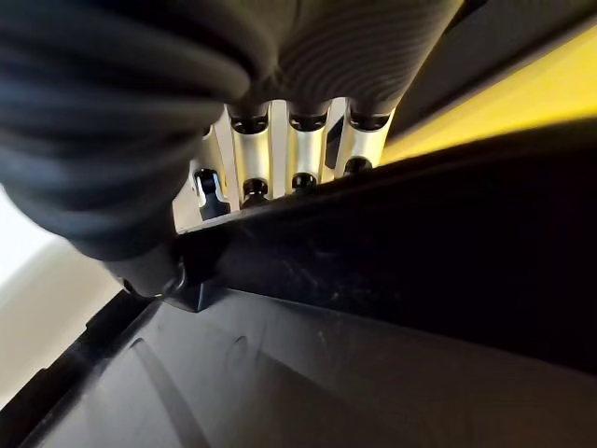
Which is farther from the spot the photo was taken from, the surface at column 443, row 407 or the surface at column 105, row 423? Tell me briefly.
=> That's the surface at column 105, row 423.
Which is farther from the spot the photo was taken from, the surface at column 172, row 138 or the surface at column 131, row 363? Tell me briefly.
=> That's the surface at column 131, row 363.
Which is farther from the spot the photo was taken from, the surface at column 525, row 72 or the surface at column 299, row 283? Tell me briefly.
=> That's the surface at column 525, row 72.
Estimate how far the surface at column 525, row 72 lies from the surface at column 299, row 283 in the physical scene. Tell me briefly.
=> Estimated: 19.0 centimeters.
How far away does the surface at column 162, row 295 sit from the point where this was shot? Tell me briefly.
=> It's 12.1 centimeters away.
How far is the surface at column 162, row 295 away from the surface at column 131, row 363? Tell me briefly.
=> roughly 5.1 centimeters
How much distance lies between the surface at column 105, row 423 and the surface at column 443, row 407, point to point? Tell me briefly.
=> Approximately 13.6 centimeters.
